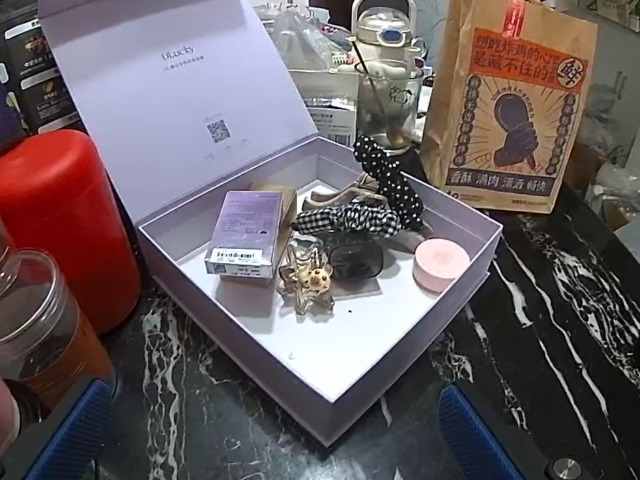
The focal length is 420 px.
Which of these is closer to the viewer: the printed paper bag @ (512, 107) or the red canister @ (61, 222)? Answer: Of the red canister @ (61, 222) and the printed paper bag @ (512, 107), the one nearer the lens is the red canister.
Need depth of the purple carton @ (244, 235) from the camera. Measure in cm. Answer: The camera is separated from the purple carton @ (244, 235) by 32.4 centimeters.
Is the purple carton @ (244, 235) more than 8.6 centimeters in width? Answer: No
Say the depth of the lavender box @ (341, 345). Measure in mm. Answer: The lavender box @ (341, 345) appears at a camera distance of 309 millimeters.
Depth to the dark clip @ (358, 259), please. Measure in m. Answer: Looking through the camera, the dark clip @ (358, 259) is about 0.329 meters away.
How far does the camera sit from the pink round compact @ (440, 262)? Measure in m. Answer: From the lens, the pink round compact @ (440, 262) is about 0.334 meters away.
